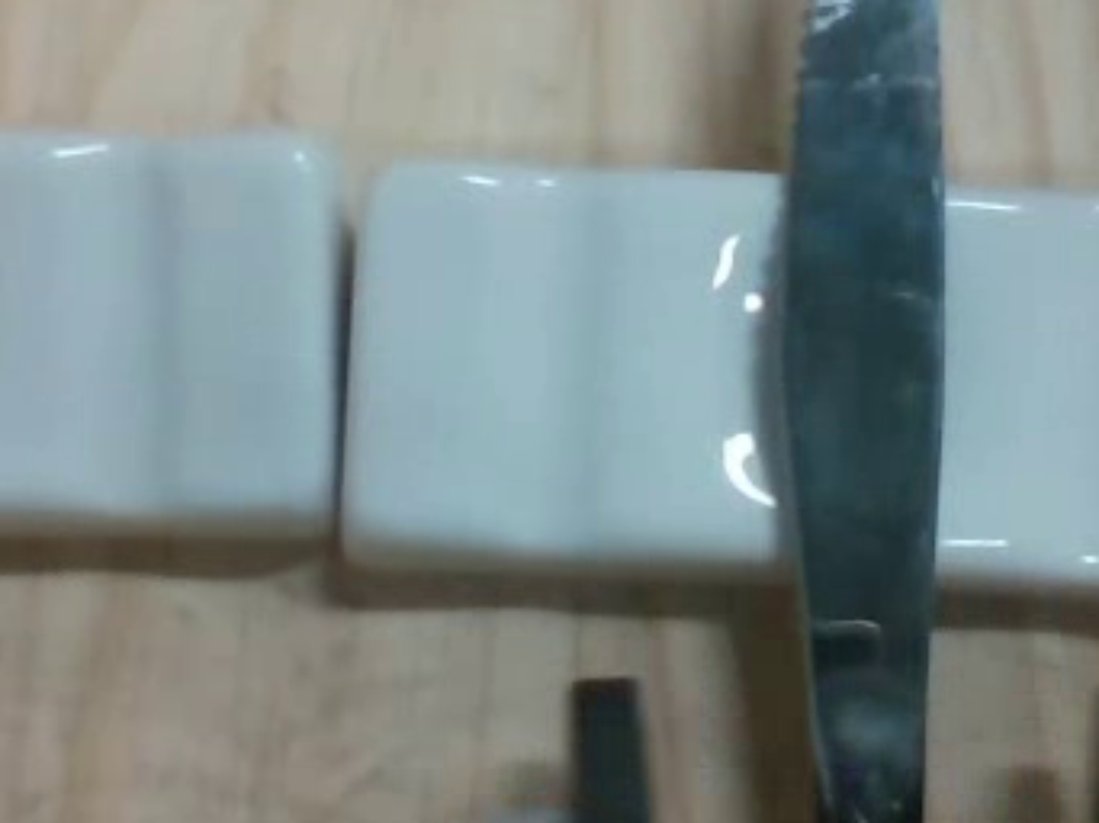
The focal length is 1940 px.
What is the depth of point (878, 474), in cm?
21.4
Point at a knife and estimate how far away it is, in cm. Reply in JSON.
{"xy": [862, 217], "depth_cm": 21.8}
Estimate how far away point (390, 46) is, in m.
0.246
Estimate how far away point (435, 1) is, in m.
0.247
